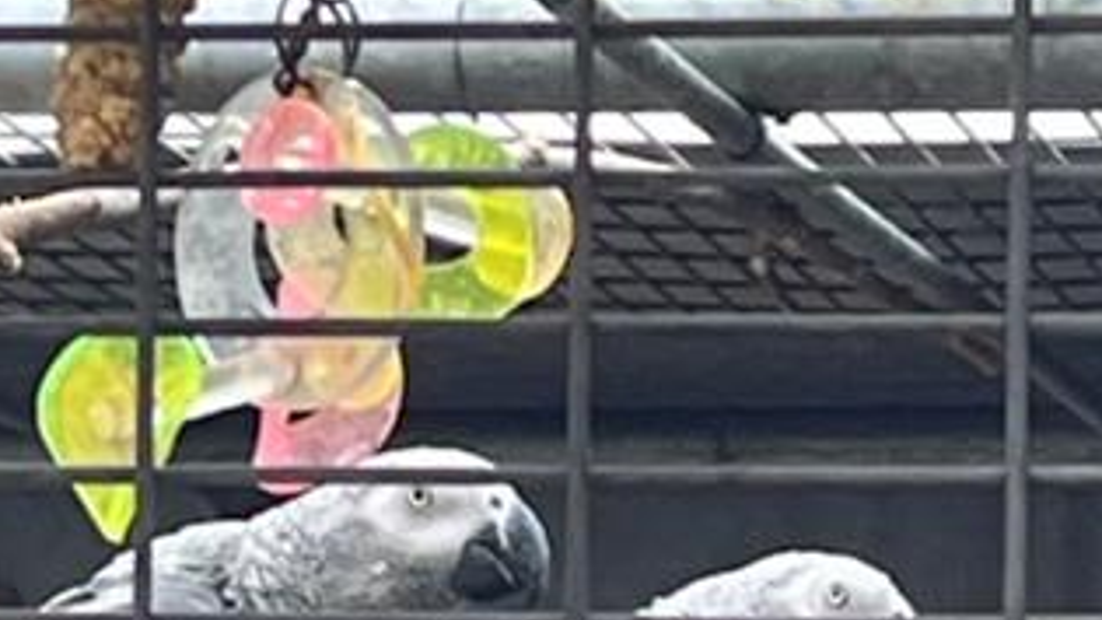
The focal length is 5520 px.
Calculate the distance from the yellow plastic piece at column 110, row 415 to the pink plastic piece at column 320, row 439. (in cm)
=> It's about 10.9 cm.
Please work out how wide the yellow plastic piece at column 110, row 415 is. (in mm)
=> I'd say 55 mm.
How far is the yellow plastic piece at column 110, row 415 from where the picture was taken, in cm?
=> 212.8 cm.
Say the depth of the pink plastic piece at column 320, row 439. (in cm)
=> It's about 206.2 cm away.
